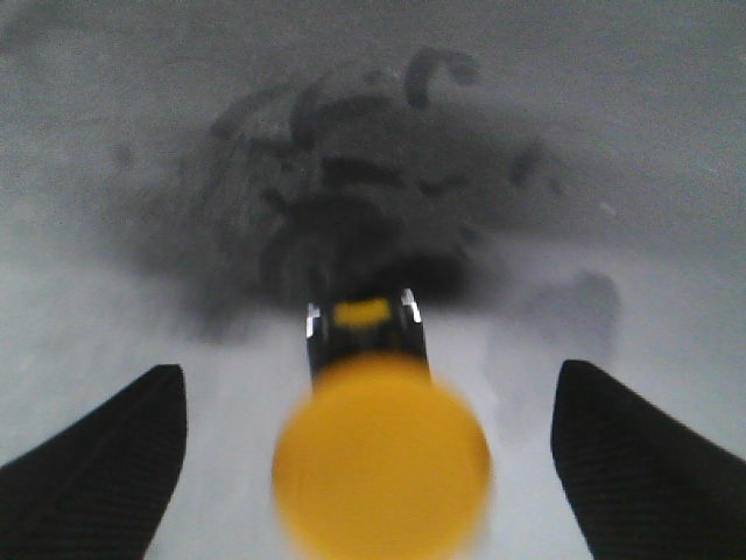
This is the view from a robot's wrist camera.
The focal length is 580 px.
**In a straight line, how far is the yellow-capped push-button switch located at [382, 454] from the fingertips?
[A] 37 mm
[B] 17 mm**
B

